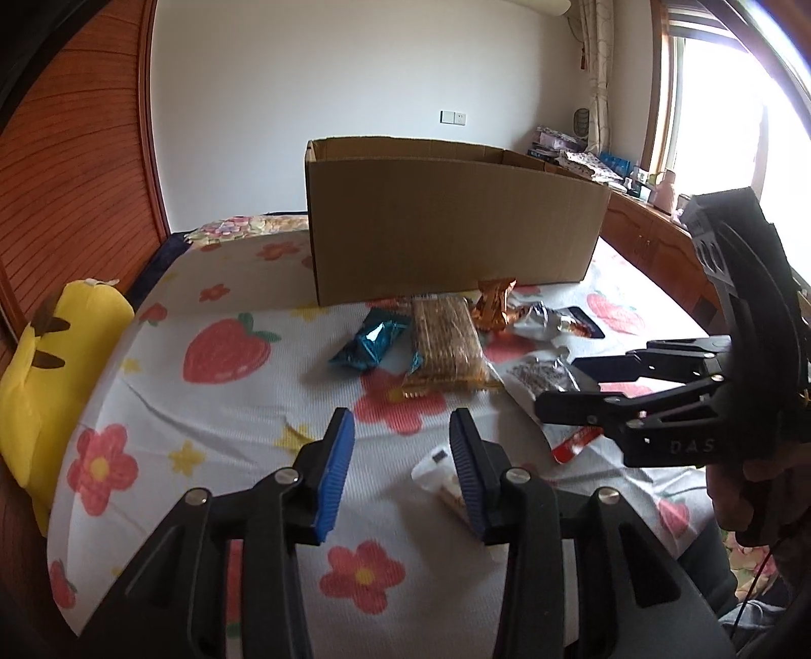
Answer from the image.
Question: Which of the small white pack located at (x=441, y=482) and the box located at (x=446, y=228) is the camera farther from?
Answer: The box

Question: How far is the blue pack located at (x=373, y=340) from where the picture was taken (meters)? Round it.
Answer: Approx. 0.20 meters

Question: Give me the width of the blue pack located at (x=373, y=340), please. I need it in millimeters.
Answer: Approx. 24 millimeters

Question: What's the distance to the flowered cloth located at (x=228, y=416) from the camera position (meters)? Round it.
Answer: Approx. 0.17 meters

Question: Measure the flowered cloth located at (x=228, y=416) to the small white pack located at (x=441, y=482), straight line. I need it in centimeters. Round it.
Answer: Approx. 13 centimeters

